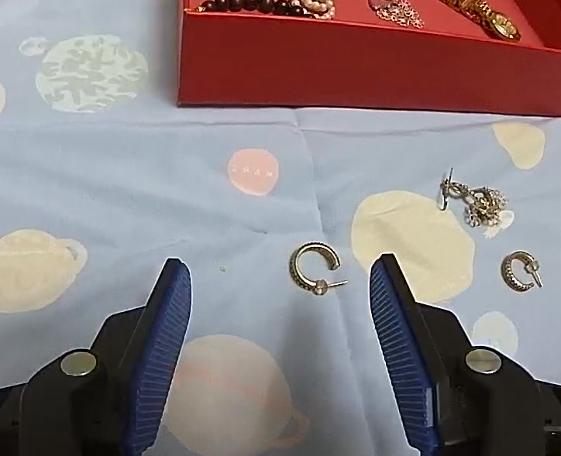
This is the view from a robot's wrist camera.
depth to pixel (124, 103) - 7.4 in
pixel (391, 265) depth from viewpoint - 4.5 in
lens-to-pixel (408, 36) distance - 6.6 in
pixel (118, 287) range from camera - 6.1 in
